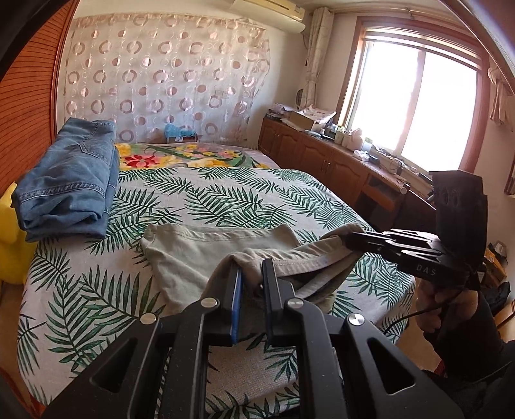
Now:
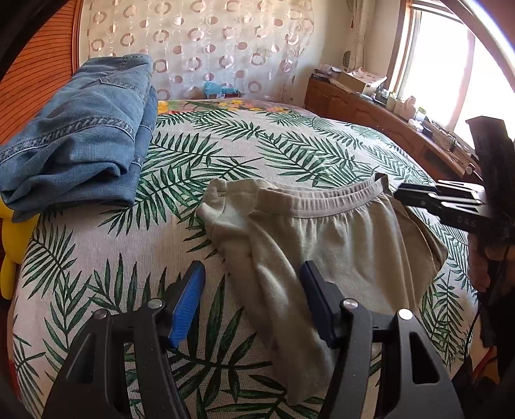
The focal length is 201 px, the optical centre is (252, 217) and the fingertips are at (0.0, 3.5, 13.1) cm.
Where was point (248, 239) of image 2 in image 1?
[163, 257]
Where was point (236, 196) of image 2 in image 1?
[161, 233]
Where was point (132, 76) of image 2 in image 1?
[102, 146]
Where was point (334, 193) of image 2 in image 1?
[225, 231]
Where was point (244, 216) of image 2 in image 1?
[164, 245]
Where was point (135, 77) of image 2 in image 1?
[104, 147]
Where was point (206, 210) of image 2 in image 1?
[143, 240]
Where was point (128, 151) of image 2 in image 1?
[101, 204]
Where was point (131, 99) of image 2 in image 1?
[101, 167]
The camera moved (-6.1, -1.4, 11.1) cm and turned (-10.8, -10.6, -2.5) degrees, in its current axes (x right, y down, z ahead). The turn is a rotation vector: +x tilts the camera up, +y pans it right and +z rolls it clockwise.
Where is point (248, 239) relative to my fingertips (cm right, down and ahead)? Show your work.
Match in image 1: (163, 257)
Lens distortion: too large to triangulate
Estimated depth ≈ 12.6 cm
Right of the camera = (x - centre x) * depth / focal length = (248 - 252) * 12.6 / 201 = -0.3 cm
Down from the camera = (y - centre y) * depth / focal length = (239 - 217) * 12.6 / 201 = 1.4 cm
Offset = (right, down, depth) - fingertips = (-0.3, 1.4, 12.6) - (0.0, 3.5, 13.1) = (-0.3, -2.1, -0.5) cm
If I closed now, would that point be between the fingertips? no
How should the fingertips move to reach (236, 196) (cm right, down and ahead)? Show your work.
Match in image 1: (161, 233)
Lens distortion: too large to triangulate
Estimated depth ≈ 14.7 cm
Right of the camera = (x - centre x) * depth / focal length = (236 - 252) * 14.7 / 201 = -1.2 cm
Down from the camera = (y - centre y) * depth / focal length = (196 - 217) * 14.7 / 201 = -1.5 cm
Offset = (right, down, depth) - fingertips = (-1.2, -1.5, 14.7) - (0.0, 3.5, 13.1) = (-1.2, -5.0, 1.6) cm
If I closed now, would that point be between the fingertips? no
